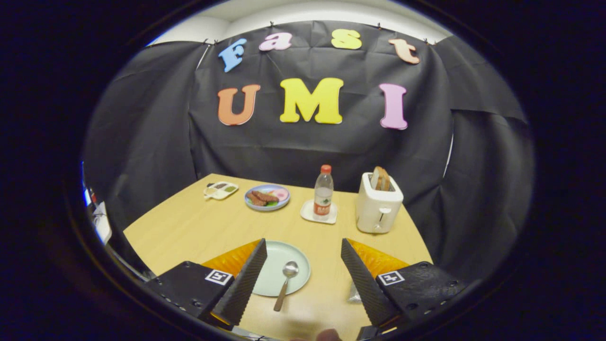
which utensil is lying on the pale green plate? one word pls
Spoon
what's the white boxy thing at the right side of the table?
It's a toaster.
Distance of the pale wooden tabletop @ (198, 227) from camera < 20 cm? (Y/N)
N
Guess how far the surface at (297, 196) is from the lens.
71.6 cm
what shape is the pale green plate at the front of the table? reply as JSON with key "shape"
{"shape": "round"}
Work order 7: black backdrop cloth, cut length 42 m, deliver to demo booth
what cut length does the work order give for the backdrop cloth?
The work order gives a cut length of 42 m.
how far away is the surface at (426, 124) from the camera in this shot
62.6 cm
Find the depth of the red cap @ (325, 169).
45.5 cm
